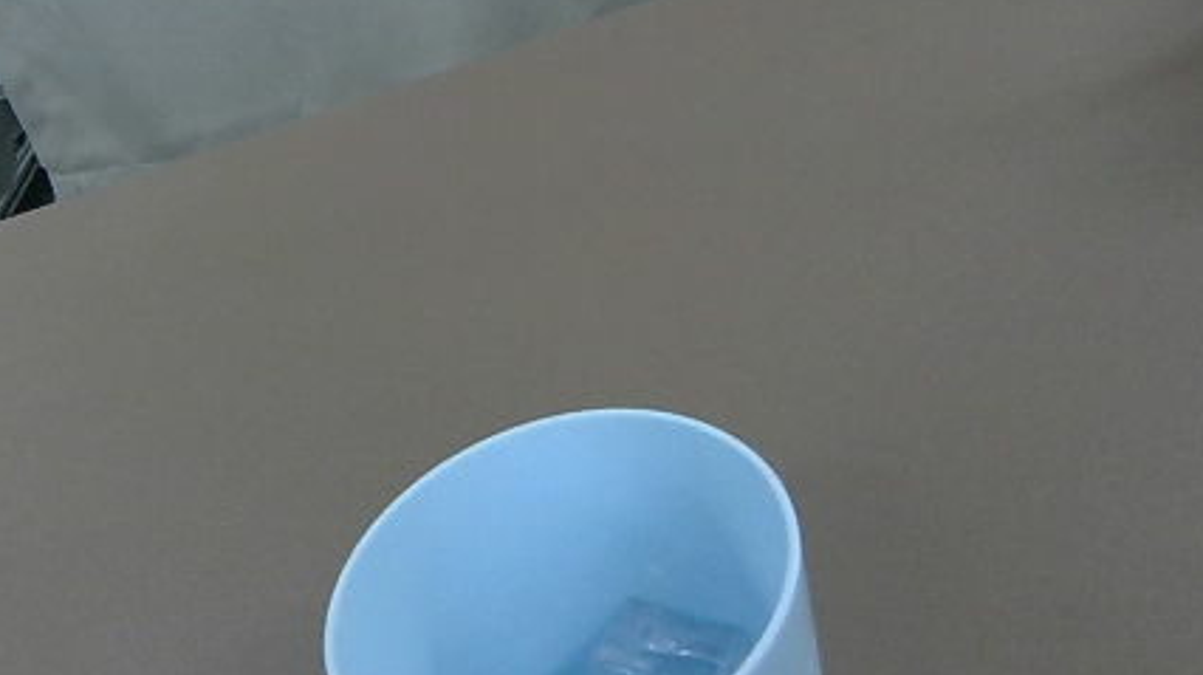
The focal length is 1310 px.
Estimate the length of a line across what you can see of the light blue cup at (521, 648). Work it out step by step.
True span ~ 7.4 cm
Endpoints: (326, 648), (814, 648)
Span in the image = 814 - 326 = 488 px
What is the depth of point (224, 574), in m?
0.364
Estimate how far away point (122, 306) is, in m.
0.532
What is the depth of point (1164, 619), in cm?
25.4
